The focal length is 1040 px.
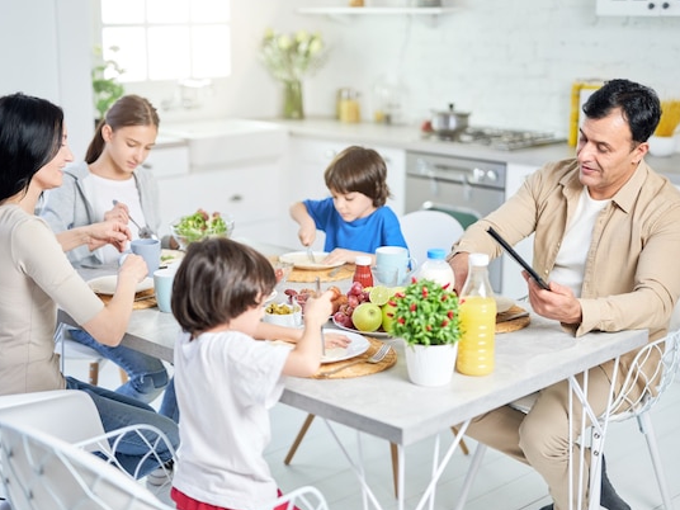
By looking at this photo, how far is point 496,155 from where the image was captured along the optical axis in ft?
15.6

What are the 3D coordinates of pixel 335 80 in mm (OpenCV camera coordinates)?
(-27, -1049, 6282)

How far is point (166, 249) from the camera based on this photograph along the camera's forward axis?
334 centimetres

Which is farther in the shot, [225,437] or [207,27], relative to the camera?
[207,27]

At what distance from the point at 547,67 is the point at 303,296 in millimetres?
3082

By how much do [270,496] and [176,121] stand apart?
4047 mm

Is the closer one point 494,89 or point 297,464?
point 297,464

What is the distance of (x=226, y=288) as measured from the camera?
6.57 feet

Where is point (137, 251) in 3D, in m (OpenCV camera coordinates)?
(-0.55, -0.01, 2.82)

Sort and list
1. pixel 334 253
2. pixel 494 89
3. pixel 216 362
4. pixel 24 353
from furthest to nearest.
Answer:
pixel 494 89
pixel 334 253
pixel 24 353
pixel 216 362

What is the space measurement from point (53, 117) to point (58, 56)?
192cm

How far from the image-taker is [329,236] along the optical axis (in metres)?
3.52

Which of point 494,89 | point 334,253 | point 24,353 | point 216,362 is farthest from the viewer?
point 494,89

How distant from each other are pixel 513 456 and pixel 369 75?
12.1 feet

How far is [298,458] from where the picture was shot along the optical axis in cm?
355

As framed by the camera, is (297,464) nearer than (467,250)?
No

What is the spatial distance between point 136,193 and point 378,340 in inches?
53.9

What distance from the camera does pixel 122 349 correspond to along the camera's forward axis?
318cm

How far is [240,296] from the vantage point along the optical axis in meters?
2.01

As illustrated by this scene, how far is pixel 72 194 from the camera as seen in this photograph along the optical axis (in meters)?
3.26

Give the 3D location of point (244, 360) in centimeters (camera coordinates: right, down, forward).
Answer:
(-18, 20, 194)

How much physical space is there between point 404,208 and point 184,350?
3.24m

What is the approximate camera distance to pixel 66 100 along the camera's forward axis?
432 centimetres
